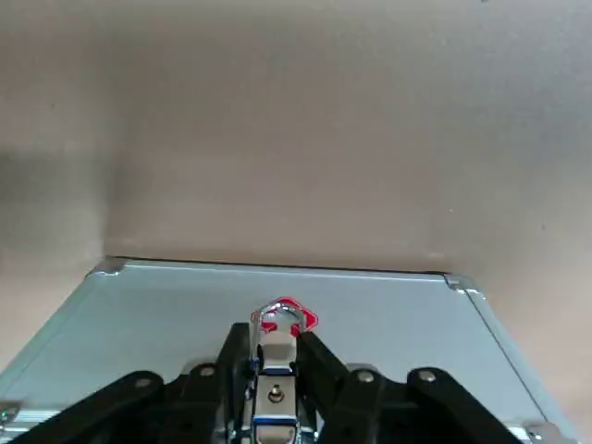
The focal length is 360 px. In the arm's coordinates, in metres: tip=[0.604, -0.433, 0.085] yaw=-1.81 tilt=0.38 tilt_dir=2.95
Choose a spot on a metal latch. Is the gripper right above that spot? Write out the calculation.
Metal latch: pixel (276, 393)
Going straight down, the gripper lands at: (278, 343)
Offset right in the picture: about 0.000 m
Offset up in the picture: about -0.002 m
Picture right, in the arm's axes = (cos(yaw), sin(yaw)) = (cos(-1.81), sin(-1.81)) = (-0.237, -0.972)
Picture up, in the arm's axes = (-sin(yaw), cos(yaw)) = (0.972, -0.237)
Move = offset right * picture right + offset up * picture up = 0.000 * (-0.237, -0.972) + (-0.002) * (0.972, -0.237) = (-0.002, 0.000) m
Goal = tip + move = (0.604, -0.433) + (-0.002, 0.000) = (0.602, -0.433) m
Length of the move = sqrt((-0.002)^2 + 0.000^2) = 0.002 m
Lined up (within 0.02 m)? 0.002 < 0.02, so yes
